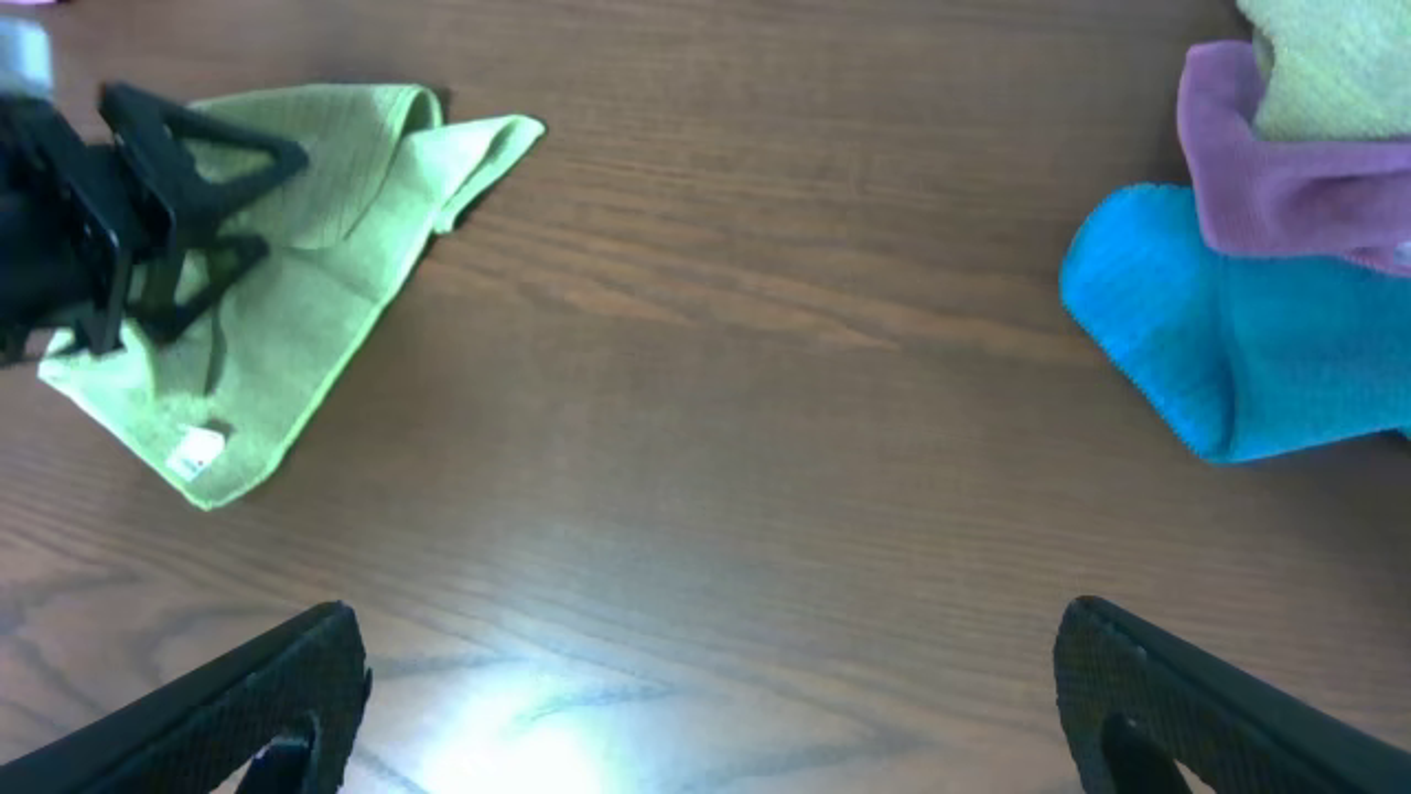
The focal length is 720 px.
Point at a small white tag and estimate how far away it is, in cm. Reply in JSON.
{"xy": [199, 451], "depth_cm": 40.1}
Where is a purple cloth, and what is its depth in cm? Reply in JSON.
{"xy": [1295, 199], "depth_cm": 30.5}
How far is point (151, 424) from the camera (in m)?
0.41
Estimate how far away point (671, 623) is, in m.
0.34
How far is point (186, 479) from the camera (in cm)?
39.8
